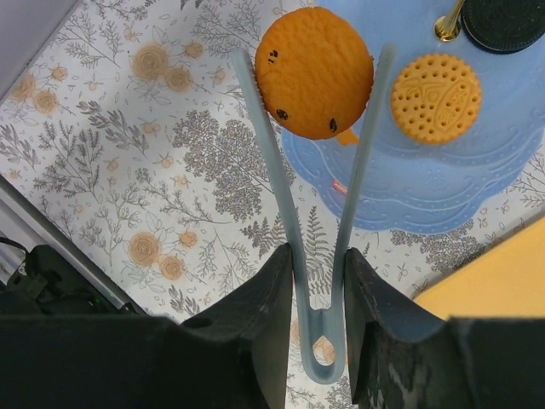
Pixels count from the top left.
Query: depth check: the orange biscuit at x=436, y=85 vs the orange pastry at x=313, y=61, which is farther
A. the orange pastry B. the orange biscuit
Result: B
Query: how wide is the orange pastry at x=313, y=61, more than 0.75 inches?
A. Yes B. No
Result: A
